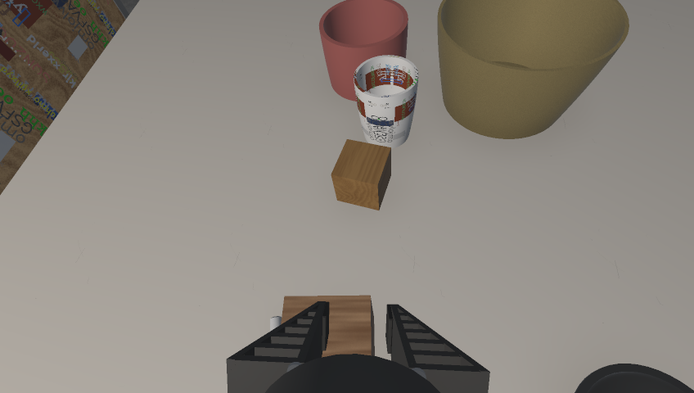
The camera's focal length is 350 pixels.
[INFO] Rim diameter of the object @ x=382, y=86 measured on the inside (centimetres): 5.6
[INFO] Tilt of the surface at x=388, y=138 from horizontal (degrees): 84
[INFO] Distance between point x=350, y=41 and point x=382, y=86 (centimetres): 11.9
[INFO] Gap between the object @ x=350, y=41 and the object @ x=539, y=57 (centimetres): 3.5
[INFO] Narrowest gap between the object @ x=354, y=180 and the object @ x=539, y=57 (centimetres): 9.3
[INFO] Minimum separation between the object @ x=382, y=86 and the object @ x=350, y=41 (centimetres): 2.1
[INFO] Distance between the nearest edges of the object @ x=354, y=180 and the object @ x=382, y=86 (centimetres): 2.8
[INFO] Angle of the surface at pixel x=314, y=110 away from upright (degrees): 90
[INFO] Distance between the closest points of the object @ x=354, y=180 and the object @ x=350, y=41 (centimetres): 9.8
